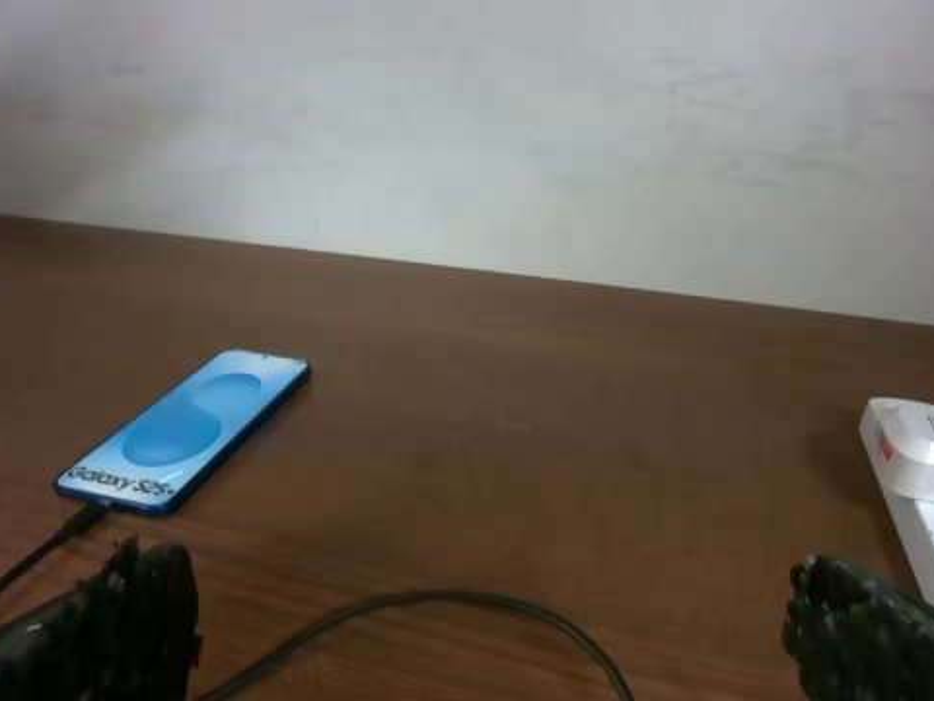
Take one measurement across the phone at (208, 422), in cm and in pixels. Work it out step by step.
Physical size ≈ 15.6 cm
Opposite edges: (106, 501), (293, 358)
Size in the image = √((293 − 106)² + (501 − 358)²) = 235 px
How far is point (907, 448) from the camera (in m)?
0.320
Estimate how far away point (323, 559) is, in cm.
31.3
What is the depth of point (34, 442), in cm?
38.4
